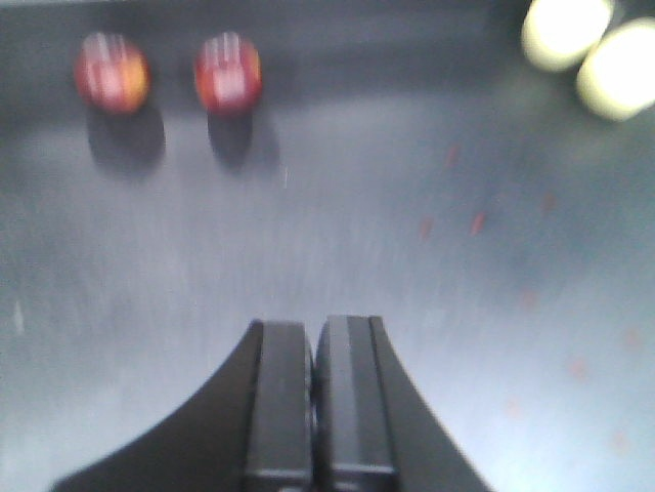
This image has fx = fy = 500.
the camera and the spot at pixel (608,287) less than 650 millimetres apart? yes
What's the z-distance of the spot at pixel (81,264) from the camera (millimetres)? around 387 millimetres
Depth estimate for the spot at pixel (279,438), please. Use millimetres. around 75 millimetres
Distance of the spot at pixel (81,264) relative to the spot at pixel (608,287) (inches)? around 16.3 inches
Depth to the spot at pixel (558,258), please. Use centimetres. around 42.1 centimetres
